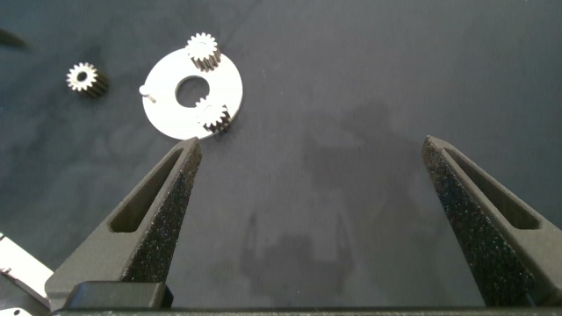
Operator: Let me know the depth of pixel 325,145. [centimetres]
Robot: 37.4
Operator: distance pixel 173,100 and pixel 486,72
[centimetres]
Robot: 43.3
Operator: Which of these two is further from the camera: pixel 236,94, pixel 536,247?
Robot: pixel 236,94
